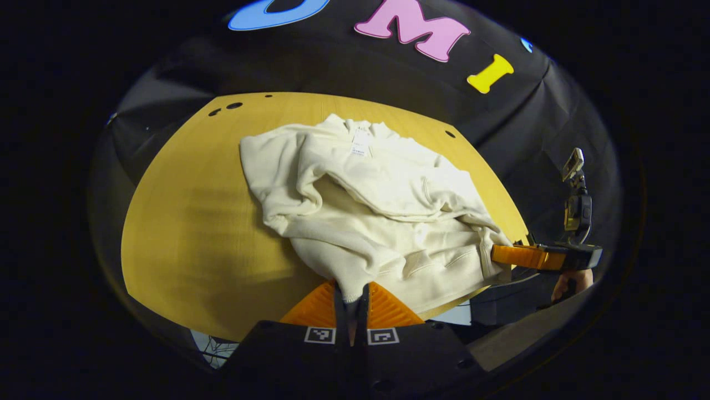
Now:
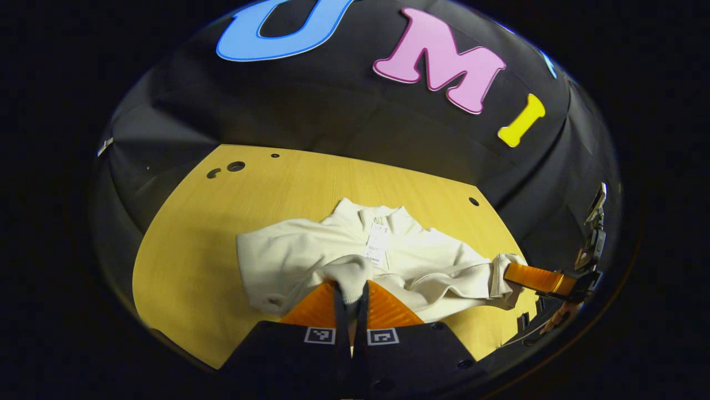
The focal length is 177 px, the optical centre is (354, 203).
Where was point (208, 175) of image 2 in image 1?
[209, 114]
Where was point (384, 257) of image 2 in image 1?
[368, 150]
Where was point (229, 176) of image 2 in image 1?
[228, 113]
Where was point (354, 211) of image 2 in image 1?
[340, 122]
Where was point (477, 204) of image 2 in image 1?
[453, 136]
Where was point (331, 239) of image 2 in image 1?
[321, 137]
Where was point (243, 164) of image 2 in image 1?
[240, 104]
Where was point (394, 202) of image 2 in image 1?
[374, 124]
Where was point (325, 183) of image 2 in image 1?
[314, 110]
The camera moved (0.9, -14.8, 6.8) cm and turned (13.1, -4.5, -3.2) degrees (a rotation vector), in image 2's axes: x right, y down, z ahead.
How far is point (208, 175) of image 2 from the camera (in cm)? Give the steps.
In image 1: (209, 114)
Lens distortion: too large to triangulate
Depth ≈ 36.5 cm
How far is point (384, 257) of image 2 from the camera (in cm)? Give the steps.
In image 1: (368, 150)
Lens distortion: too large to triangulate
Depth ≈ 31.6 cm
